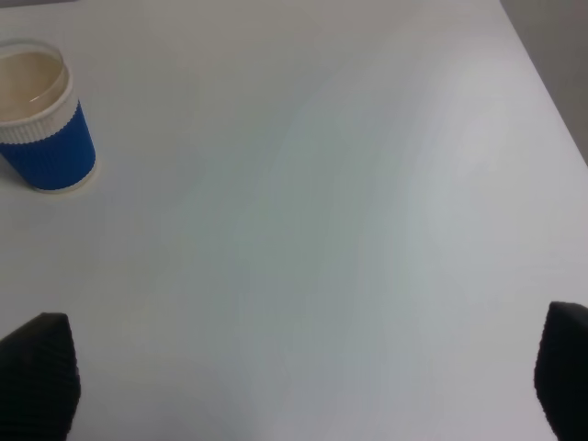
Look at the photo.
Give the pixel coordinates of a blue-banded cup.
(x=41, y=129)

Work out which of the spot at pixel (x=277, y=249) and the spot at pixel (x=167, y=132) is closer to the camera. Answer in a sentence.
The spot at pixel (x=277, y=249) is in front.

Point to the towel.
The camera can't see the towel from here.

